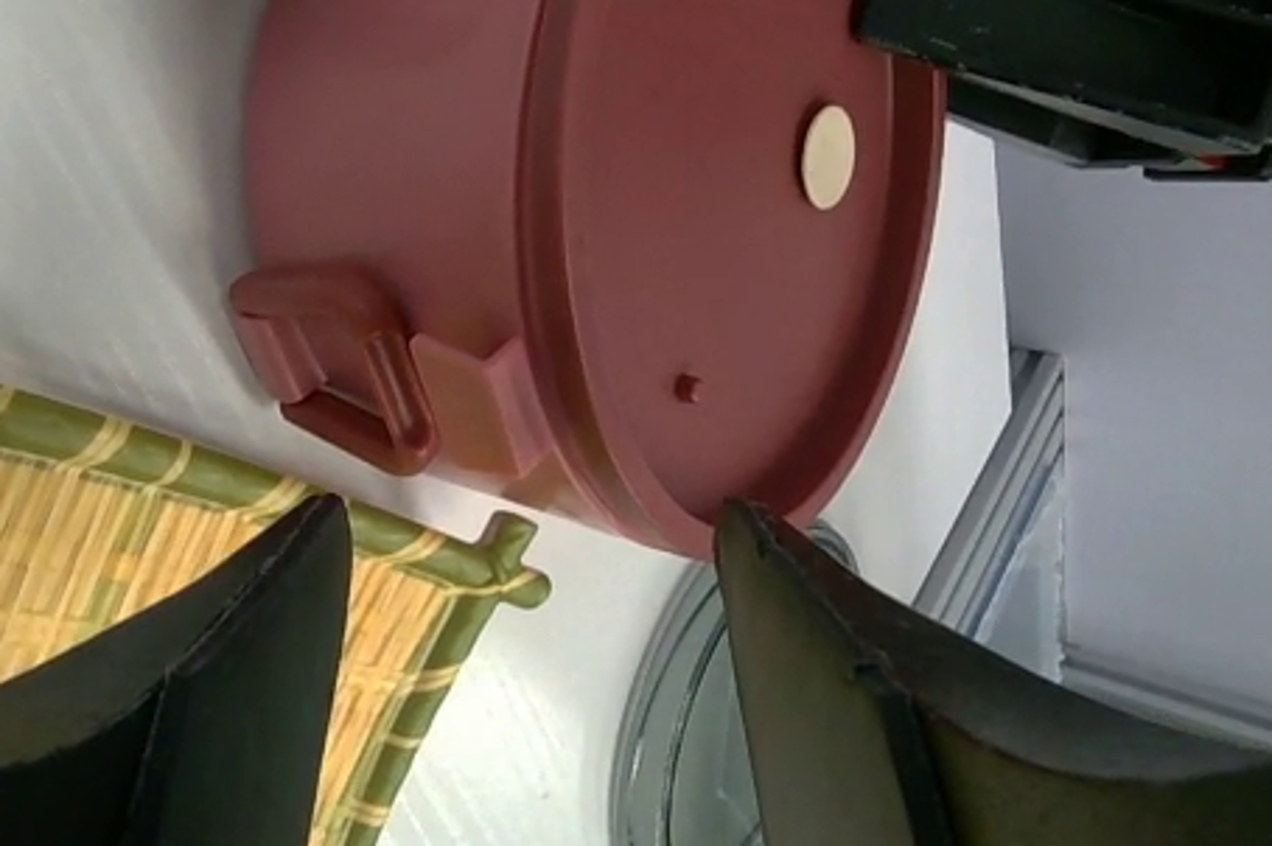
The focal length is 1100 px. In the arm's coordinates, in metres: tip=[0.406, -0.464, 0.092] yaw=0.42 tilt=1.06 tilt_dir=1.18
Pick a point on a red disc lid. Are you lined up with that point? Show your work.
Red disc lid: pixel (732, 163)
Going straight down, the gripper lands at: (219, 433)
Gap right in the picture ≈ 0.067 m
Gap up in the picture ≈ 0.048 m
Picture right, in the arm's axes = (cos(yaw), sin(yaw)) = (cos(0.42), sin(0.42)) = (0.913, 0.408)
Picture up, in the arm's axes = (-sin(yaw), cos(yaw)) = (-0.408, 0.913)
Move = gap right * picture right + gap up * picture up = 0.067 * (0.913, 0.408) + 0.048 * (-0.408, 0.913) = (0.042, 0.071) m
New position = tip + move = (0.406, -0.464) + (0.042, 0.071) = (0.448, -0.393) m
Length of the move = sqrt(0.042^2 + 0.071^2) = 0.082 m
Lined up (within 0.02 m)? 0.082 >= 0.02, so no
